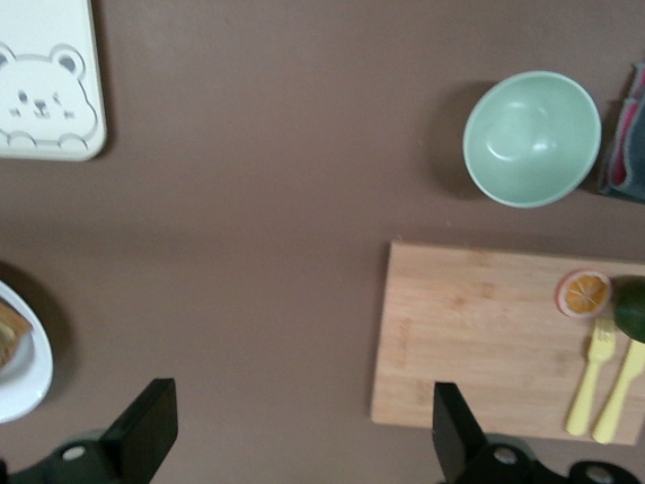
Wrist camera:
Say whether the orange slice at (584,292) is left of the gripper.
no

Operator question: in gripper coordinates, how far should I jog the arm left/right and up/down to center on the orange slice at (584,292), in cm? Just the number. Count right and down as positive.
(28.1, 4.0)

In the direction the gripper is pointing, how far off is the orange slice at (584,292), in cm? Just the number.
30.0

